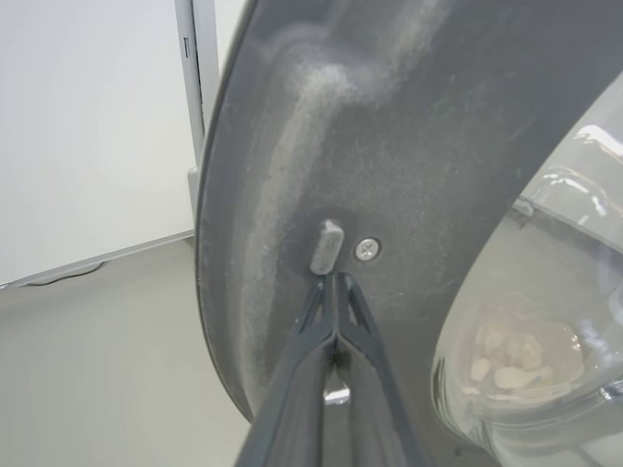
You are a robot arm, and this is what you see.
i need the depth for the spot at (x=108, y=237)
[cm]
66 centimetres.
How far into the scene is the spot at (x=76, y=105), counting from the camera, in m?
0.54 metres.
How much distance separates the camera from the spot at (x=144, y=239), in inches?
27 inches.
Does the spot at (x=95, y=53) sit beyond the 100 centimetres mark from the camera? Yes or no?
No.
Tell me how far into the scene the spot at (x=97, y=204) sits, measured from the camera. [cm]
62 centimetres.
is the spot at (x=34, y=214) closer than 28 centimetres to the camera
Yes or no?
No.
